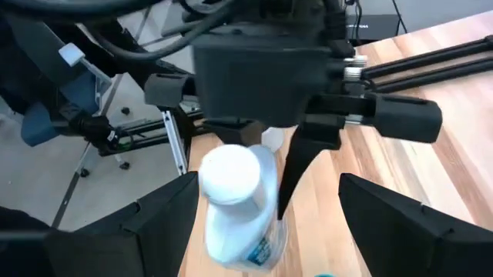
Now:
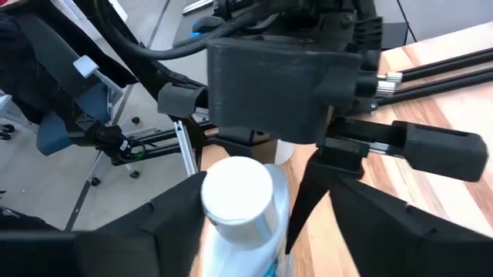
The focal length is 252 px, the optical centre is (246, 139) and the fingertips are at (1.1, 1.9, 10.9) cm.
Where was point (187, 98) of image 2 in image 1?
[174, 88]
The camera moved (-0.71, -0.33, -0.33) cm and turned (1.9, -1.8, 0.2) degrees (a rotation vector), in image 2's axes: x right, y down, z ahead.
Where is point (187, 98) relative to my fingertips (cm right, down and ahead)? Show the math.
Same point in image 1: (174, 88)
Lens distortion: small
With the camera's turn undone = (174, 88) rotated by (-1.9, 1.8, -0.2) degrees = (183, 97)
Parallax in x = 183 - 187 = -4 px, too small to triangulate
Depth by eye ~ 16.2 cm
Right of the camera = (x - centre x) * depth / focal length = (187 - 246) * 16.2 / 252 = -3.8 cm
Down from the camera = (y - centre y) * depth / focal length = (98 - 139) * 16.2 / 252 = -2.6 cm
From the fingertips = (right, down, depth) - fingertips = (-3.8, -2.6, 16.2) - (1.1, 1.9, 10.9) = (-4.9, -4.5, 5.3) cm
Is that point where the fingertips would close? no
